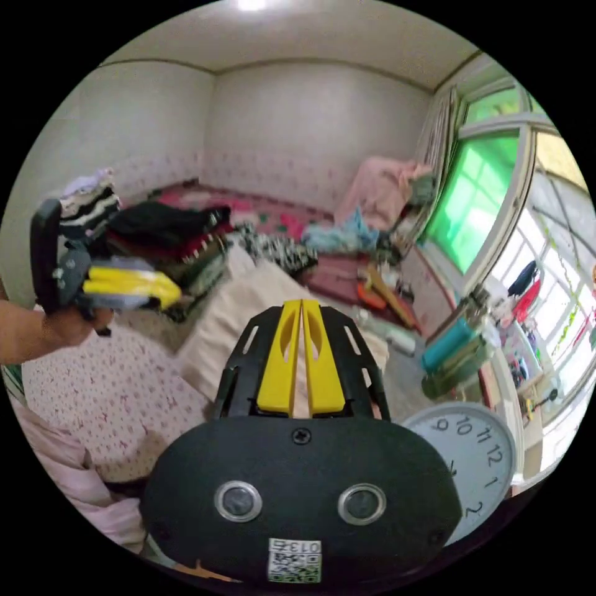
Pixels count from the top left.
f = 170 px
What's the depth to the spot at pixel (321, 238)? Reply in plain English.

Along the camera's viewing axis, the spot at pixel (321, 238) is 1.031 m out.

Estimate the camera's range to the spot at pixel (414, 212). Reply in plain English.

The depth at the spot at pixel (414, 212) is 1.097 m.

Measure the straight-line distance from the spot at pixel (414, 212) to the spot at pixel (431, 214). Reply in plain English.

A straight line from the spot at pixel (414, 212) to the spot at pixel (431, 214) would be 0.158 m long.

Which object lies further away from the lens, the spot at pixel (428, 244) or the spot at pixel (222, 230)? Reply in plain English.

Of the spot at pixel (428, 244) and the spot at pixel (222, 230), the camera is farther from the spot at pixel (428, 244).

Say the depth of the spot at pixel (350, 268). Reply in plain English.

The spot at pixel (350, 268) sits 0.995 m from the camera.

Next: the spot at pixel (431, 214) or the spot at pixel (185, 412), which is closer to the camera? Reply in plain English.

Checking the spot at pixel (431, 214) against the spot at pixel (185, 412), the one with less depth is the spot at pixel (185, 412).

